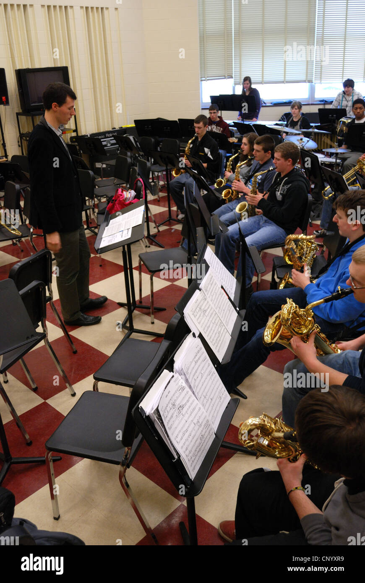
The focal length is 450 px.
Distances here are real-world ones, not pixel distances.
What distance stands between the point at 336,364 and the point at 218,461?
82 cm

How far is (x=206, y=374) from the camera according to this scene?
5.81 ft

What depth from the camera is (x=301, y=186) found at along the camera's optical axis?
3703 mm

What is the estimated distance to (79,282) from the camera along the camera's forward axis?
3.78 m

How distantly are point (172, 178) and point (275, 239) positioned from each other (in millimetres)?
4297

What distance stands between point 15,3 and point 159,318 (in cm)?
592

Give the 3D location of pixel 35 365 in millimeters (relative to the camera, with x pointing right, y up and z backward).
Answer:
(-1073, -537, -3295)

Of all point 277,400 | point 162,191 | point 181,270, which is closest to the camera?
point 277,400

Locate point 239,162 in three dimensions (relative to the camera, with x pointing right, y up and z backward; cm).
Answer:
(66, 148, -519)

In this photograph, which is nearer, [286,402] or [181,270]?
[286,402]

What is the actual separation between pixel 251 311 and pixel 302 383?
3.04 feet

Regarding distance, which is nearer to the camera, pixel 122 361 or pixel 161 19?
pixel 122 361

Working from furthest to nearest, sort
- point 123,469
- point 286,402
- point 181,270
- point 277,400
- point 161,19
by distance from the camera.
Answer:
point 161,19
point 181,270
point 277,400
point 286,402
point 123,469

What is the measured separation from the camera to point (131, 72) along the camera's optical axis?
8930 mm

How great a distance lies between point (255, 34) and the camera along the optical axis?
9.46 m

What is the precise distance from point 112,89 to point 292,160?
5.97 metres

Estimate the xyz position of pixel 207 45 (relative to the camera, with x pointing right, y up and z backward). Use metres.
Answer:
(0.52, 5.18, -9.52)

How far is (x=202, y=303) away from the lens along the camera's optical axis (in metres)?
2.00

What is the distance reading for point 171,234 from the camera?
18.4 ft

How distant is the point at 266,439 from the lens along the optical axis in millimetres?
1794

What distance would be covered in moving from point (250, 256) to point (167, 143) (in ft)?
13.3

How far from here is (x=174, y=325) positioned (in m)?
1.75

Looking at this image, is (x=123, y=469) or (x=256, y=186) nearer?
(x=123, y=469)
